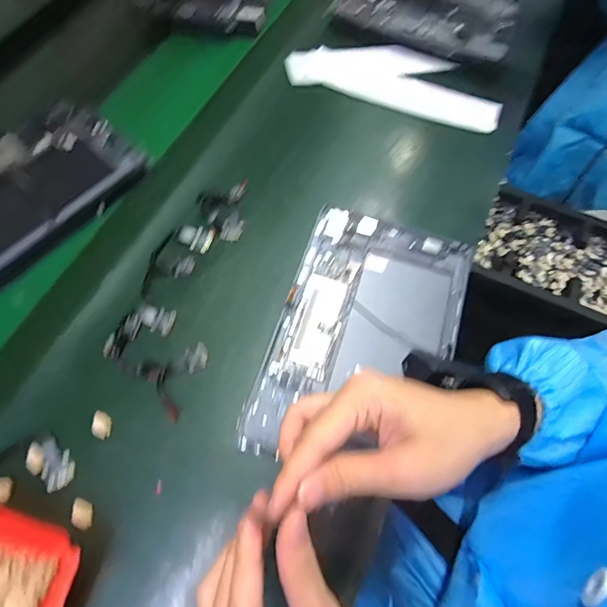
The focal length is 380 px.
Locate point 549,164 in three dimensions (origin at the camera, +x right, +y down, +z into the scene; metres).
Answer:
(0.502, -0.283, 0.775)

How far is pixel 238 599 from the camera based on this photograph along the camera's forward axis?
0.608 ft

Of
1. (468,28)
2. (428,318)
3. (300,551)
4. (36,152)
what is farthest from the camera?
(468,28)

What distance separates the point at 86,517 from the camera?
0.32m

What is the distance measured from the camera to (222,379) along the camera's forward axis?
1.228ft

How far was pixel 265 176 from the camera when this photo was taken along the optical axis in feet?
1.54

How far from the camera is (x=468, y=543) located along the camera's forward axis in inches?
12.50

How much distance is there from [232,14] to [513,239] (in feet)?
1.97

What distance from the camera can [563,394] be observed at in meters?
0.27

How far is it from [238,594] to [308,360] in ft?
0.63

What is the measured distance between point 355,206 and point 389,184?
6.6cm

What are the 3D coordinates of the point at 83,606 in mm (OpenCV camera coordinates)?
(-173, 239, 300)

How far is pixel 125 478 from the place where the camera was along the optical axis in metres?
0.33

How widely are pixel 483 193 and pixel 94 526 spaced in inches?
22.40

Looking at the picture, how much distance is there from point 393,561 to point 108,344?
1.162 feet

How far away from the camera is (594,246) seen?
0.69 meters

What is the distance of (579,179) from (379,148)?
20.00 inches

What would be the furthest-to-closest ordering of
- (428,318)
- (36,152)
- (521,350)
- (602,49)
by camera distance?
(602,49) > (36,152) > (428,318) > (521,350)

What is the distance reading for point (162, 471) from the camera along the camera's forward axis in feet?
1.12

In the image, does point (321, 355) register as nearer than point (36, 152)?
Yes

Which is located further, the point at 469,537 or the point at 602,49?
the point at 602,49

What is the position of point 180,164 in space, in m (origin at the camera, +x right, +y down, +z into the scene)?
(-0.145, -0.164, 0.449)

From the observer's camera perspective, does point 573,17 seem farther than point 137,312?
Yes
